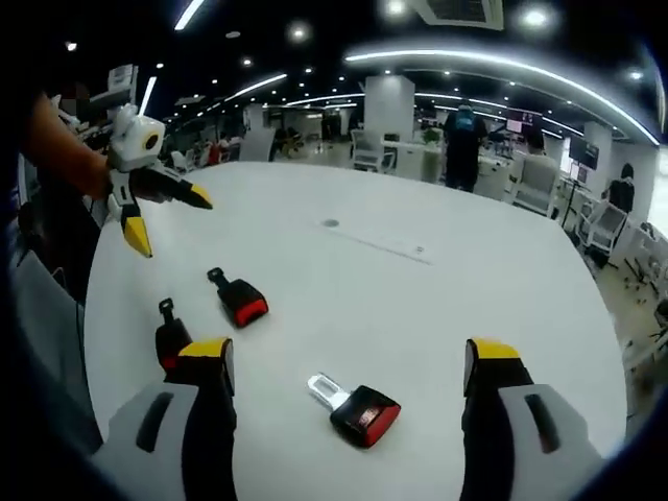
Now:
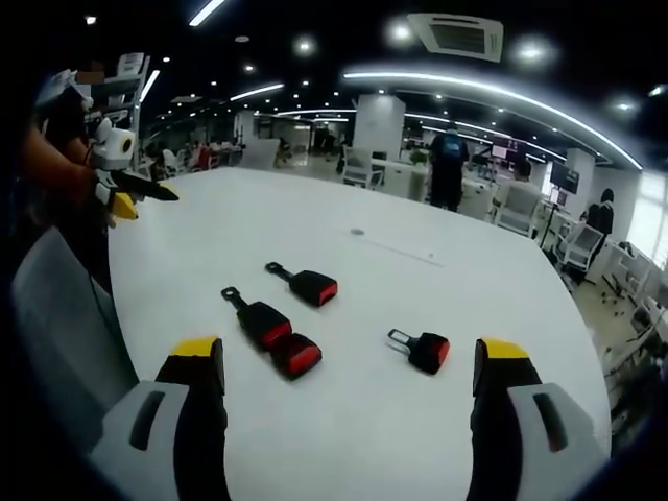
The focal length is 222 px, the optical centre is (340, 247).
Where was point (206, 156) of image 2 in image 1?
[216, 153]
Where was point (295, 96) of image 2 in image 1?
[301, 85]
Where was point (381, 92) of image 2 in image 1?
[387, 72]
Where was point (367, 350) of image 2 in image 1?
[294, 394]
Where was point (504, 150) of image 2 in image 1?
[519, 124]
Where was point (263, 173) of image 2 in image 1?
[264, 165]
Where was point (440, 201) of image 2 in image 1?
[455, 181]
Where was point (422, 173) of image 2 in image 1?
[435, 153]
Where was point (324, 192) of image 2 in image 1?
[318, 179]
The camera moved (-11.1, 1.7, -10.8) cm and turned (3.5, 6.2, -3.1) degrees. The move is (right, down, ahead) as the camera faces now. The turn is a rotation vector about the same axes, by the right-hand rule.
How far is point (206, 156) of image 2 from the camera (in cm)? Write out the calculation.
Same point in image 1: (216, 153)
Lens distortion: too large to triangulate
Depth by eye ≈ 389.6 cm
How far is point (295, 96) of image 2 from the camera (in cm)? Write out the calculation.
Same point in image 1: (301, 85)
Lens distortion: too large to triangulate
Depth by eye ≈ 460.3 cm
